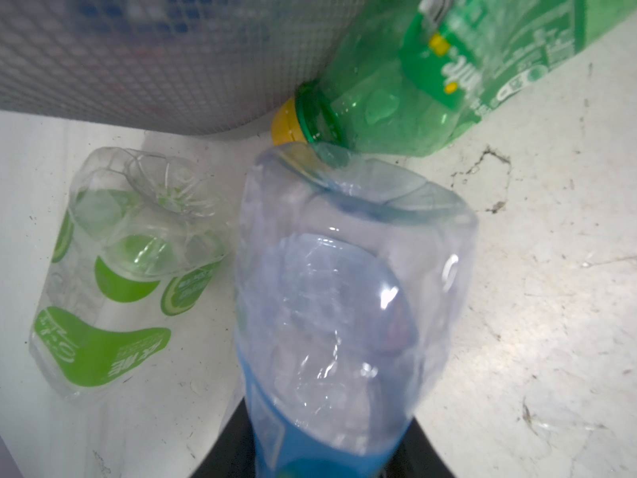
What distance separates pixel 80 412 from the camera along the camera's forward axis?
0.253 metres

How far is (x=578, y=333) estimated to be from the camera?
0.098 meters

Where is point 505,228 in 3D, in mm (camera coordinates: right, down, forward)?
(72, -4, 102)

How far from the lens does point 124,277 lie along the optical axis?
102 mm

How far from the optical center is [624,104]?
0.275 feet

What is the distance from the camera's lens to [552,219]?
9.6 centimetres

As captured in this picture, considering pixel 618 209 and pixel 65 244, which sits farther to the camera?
pixel 65 244

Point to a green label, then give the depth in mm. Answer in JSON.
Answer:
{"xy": [125, 269], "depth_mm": 101}

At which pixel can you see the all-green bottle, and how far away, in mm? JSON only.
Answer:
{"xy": [424, 83], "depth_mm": 66}

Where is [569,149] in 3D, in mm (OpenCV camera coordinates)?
(87, -29, 91)

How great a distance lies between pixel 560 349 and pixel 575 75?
91 millimetres

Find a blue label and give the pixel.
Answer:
(316, 457)

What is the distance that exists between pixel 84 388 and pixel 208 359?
0.060 meters

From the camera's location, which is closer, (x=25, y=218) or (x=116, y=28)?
(x=116, y=28)

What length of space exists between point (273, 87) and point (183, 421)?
21.5cm

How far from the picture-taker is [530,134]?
94 mm

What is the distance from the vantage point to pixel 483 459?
4.66 inches

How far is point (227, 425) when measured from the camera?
0.236 feet

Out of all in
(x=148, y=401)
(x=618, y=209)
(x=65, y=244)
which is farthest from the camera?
(x=148, y=401)

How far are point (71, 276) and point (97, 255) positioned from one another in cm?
2.2
